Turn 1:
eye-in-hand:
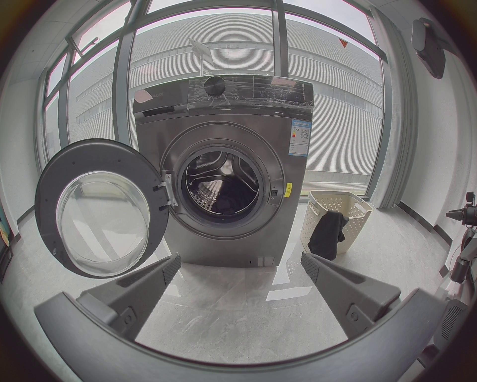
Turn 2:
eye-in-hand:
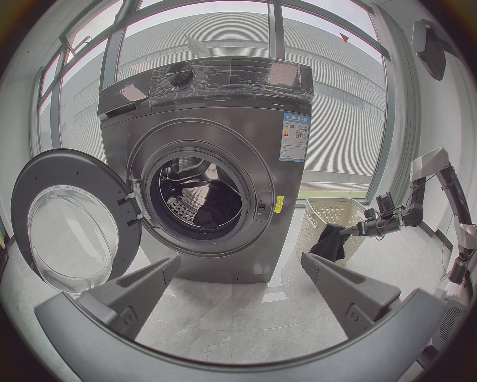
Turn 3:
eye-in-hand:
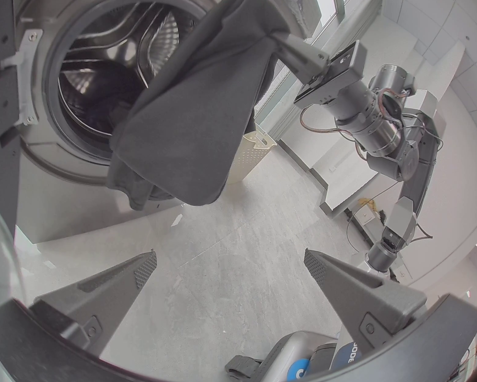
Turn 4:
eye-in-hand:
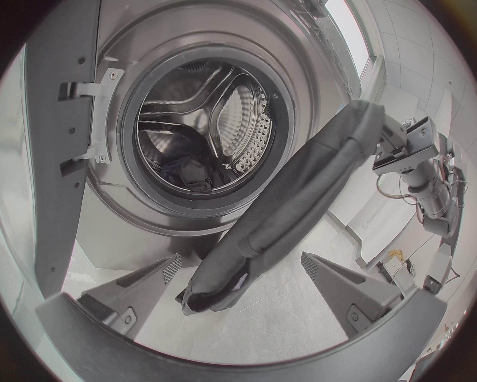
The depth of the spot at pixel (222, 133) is 48 cm.
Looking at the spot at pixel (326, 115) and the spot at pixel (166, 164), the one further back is the spot at pixel (166, 164).
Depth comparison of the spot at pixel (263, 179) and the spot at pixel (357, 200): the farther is the spot at pixel (357, 200).
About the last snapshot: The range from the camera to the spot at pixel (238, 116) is 47 cm.
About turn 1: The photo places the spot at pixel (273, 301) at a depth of 47 cm.
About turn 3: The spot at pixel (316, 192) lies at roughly 212 cm from the camera.
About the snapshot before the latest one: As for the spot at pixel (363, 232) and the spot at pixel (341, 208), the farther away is the spot at pixel (363, 232).
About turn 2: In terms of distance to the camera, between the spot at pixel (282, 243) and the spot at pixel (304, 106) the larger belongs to the spot at pixel (282, 243).
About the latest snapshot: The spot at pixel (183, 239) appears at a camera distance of 31 cm.
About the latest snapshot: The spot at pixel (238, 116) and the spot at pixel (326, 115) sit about 33 cm from each other.
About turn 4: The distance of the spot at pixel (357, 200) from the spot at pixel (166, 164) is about 248 cm.
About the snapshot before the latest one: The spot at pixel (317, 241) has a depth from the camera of 124 cm.
